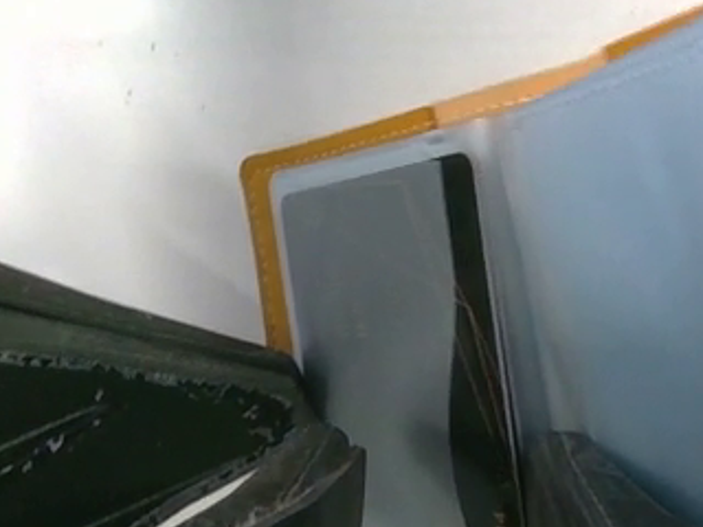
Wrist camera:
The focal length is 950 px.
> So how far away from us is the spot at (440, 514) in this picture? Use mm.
158 millimeters.
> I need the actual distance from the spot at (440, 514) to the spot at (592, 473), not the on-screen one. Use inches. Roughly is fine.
2 inches.
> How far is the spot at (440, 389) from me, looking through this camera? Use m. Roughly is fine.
0.15 meters.
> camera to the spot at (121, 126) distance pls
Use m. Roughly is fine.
0.26 meters.
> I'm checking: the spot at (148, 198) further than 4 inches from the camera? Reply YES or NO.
YES.
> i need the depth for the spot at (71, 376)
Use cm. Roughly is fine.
16 centimeters.
